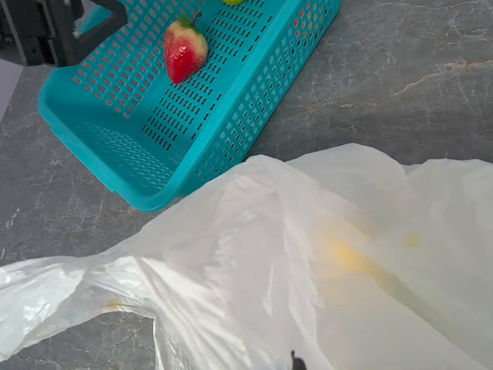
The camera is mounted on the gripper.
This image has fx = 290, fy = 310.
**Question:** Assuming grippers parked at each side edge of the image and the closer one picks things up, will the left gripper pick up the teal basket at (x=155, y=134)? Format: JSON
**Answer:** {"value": "yes"}

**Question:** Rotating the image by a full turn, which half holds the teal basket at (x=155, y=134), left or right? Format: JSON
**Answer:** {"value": "left"}

